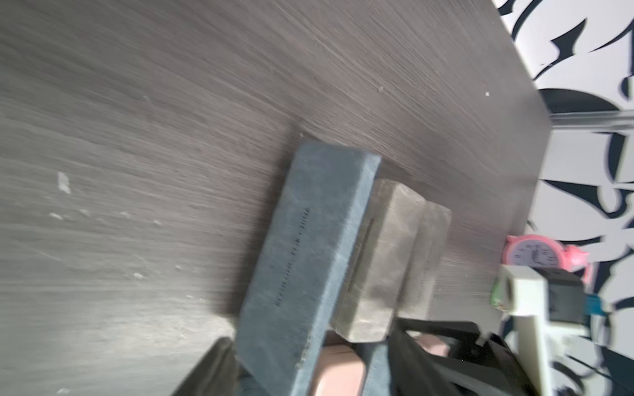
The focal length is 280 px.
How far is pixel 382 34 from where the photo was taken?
288mm

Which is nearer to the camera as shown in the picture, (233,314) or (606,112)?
(233,314)

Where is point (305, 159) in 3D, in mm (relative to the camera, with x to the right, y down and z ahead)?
(-9, -28, 216)

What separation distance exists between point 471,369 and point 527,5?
548 mm

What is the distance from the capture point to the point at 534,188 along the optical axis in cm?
69.8

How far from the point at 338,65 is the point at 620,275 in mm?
796

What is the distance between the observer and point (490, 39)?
443 mm

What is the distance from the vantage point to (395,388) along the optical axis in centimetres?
7.4

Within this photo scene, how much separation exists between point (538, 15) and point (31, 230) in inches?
27.70

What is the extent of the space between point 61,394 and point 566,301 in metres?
0.33

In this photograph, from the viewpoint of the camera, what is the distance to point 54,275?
0.15 meters

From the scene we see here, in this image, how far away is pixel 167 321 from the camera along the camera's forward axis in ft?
0.64

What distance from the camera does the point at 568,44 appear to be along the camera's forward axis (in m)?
0.54

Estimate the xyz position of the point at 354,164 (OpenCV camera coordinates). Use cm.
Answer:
(2.5, -2.1, 19.1)

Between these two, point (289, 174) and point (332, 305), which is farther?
point (289, 174)

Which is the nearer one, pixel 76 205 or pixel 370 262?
pixel 76 205

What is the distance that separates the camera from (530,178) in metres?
0.67

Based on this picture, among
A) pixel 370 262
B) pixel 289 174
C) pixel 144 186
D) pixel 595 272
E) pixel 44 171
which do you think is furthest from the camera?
pixel 595 272

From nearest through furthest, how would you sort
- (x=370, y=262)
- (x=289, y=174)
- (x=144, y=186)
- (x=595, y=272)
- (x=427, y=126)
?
(x=144, y=186) < (x=289, y=174) < (x=370, y=262) < (x=427, y=126) < (x=595, y=272)

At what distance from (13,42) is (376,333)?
0.34 m

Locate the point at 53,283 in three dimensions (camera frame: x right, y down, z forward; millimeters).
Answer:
(-148, 45, 150)

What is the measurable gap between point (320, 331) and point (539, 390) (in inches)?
6.42

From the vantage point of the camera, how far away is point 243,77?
0.664 feet
